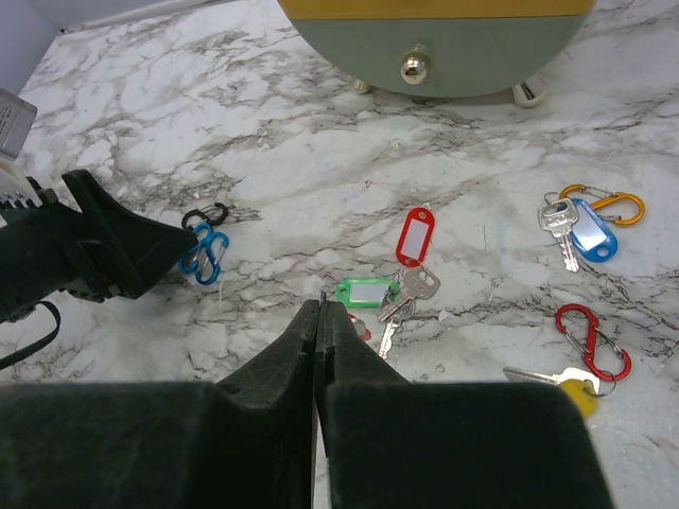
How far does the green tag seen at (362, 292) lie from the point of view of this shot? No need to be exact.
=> About 0.32 m
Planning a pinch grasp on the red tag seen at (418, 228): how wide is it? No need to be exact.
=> About 0.02 m
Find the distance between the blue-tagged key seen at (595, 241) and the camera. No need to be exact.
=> About 0.27 m
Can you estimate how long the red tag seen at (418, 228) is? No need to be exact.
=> About 0.05 m
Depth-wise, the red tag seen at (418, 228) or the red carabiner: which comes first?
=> The red carabiner
